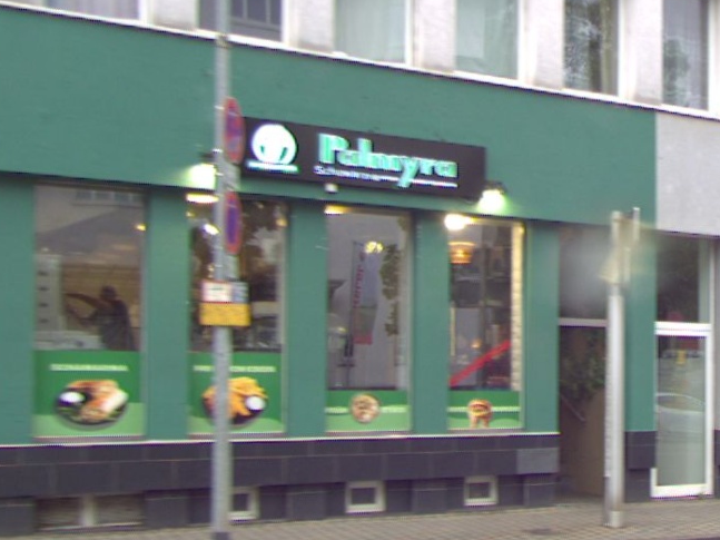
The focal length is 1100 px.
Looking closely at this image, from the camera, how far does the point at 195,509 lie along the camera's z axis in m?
12.3

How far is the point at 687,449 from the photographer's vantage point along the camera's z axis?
50.2 ft

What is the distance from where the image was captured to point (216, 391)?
34.8 feet

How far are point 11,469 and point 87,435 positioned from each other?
772 millimetres

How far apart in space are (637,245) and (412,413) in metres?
3.90

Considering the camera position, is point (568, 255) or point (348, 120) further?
point (568, 255)

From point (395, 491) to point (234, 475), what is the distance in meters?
2.03

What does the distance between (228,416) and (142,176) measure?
8.63 ft

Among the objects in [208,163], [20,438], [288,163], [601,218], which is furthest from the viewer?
[601,218]

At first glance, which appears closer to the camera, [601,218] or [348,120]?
[348,120]

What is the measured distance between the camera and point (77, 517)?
12017 millimetres

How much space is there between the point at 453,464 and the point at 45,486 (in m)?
4.60

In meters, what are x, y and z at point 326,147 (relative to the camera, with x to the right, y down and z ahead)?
(-0.34, -1.30, 12.69)

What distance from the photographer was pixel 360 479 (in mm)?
13204

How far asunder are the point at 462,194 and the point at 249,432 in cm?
372

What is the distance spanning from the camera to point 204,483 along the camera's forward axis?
12.4m

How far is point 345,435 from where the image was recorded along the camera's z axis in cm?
1284

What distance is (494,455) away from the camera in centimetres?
1350

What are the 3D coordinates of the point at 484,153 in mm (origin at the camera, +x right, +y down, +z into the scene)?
(1550, -1378, 13538)

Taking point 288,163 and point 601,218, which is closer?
point 288,163

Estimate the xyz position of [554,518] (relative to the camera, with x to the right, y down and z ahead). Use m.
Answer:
(2.26, 2.77, 12.44)

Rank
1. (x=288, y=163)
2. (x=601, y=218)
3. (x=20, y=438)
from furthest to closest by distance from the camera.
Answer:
(x=601, y=218)
(x=288, y=163)
(x=20, y=438)

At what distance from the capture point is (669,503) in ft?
44.0
